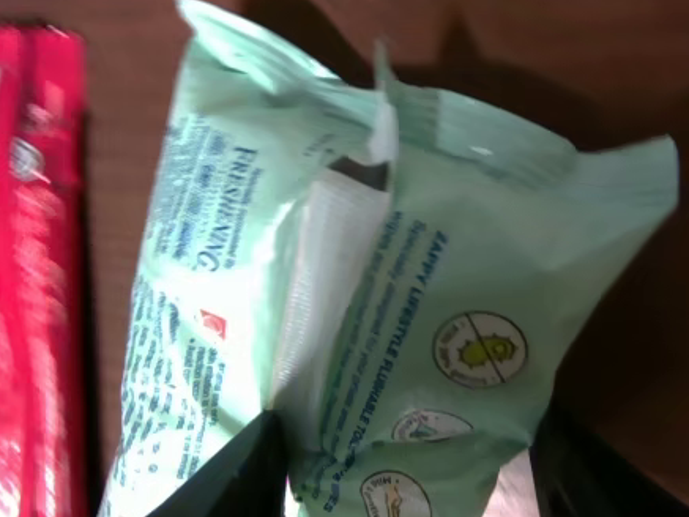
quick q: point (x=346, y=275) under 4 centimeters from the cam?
no
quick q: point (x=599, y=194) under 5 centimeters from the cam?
no
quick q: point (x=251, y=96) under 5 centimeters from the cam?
no
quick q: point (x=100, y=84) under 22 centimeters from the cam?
yes
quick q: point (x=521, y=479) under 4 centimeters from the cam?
no
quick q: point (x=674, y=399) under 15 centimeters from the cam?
yes
